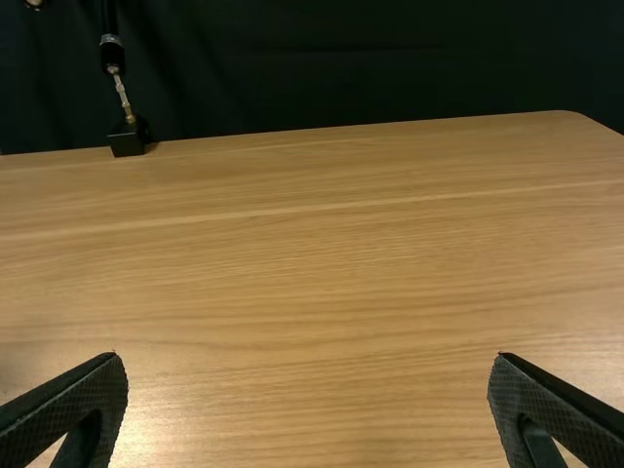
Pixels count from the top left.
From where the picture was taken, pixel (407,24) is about 61.6 cm away.
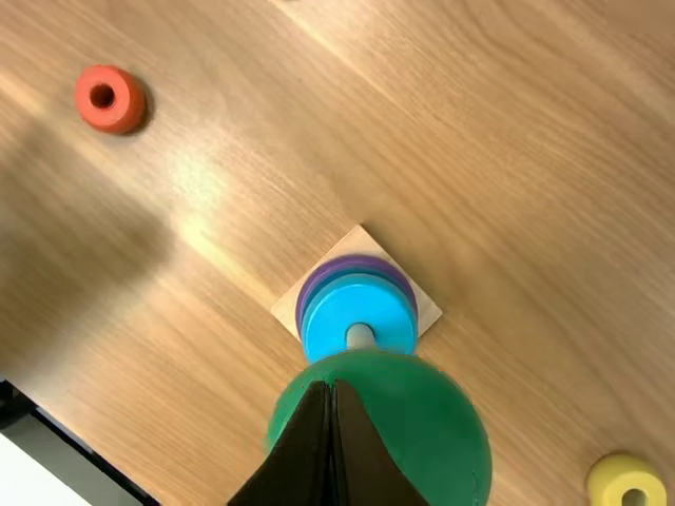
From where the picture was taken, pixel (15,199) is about 29.4 cm away.
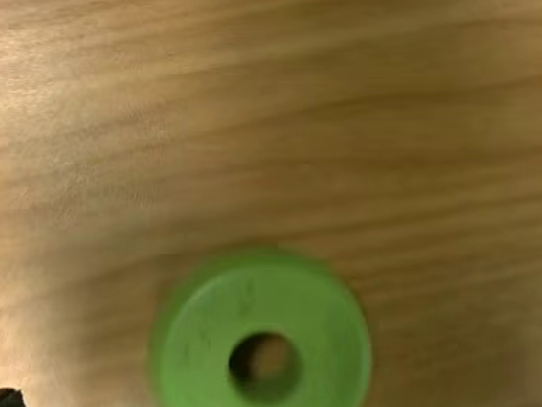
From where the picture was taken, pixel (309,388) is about 12.2 cm away.
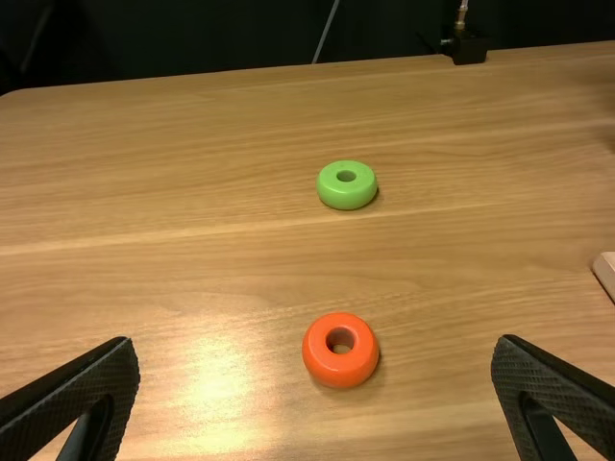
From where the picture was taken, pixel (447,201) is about 32.3 cm away.
